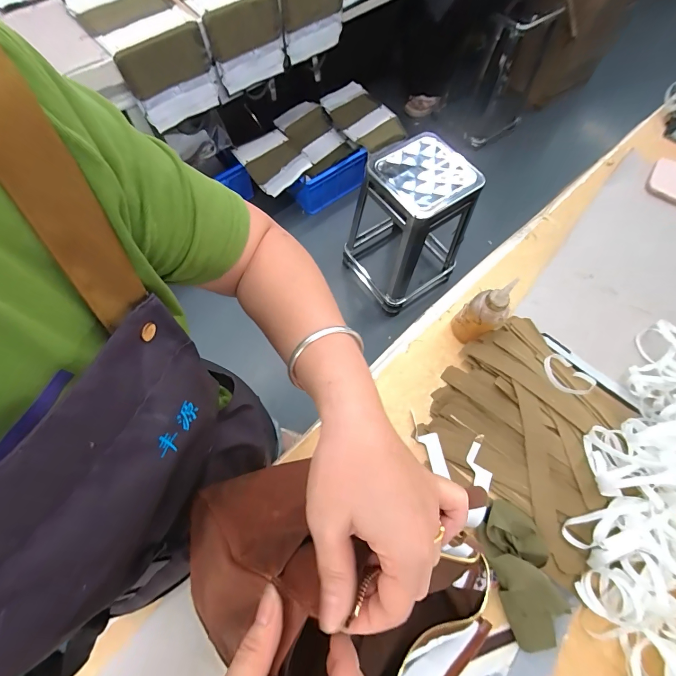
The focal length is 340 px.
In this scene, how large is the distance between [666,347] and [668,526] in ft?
0.93

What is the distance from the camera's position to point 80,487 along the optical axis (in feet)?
0.56

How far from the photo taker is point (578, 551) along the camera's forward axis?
1.492ft

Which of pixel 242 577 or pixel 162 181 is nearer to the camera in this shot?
pixel 162 181

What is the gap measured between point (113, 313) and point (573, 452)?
22.01 inches

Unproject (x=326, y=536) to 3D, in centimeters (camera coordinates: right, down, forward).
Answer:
(-0.6, 10.6, 18.1)

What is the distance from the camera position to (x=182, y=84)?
1.03 metres

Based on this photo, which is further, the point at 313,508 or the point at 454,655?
the point at 454,655

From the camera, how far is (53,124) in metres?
0.15

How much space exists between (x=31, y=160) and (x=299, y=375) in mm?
176

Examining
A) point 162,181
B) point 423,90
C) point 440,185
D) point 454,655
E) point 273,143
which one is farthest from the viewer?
point 423,90

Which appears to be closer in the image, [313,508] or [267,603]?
[313,508]

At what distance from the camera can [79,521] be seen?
0.18 m

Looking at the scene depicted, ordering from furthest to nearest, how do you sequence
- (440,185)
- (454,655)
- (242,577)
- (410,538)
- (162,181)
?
(440,185) > (454,655) > (242,577) > (162,181) > (410,538)

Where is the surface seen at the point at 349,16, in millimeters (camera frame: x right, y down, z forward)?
(43, -1200, 1262)

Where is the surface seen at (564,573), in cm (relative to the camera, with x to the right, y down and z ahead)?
(30.3, 31.5, 45.2)

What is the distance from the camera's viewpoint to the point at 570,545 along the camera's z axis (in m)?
0.46

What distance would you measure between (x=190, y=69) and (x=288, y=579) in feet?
4.22

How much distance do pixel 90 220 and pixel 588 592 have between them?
2.108ft

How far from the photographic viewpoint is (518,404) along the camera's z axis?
497 millimetres

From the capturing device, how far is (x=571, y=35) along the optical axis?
1428mm

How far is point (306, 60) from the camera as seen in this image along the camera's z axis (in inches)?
50.54

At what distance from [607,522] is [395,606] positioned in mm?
396
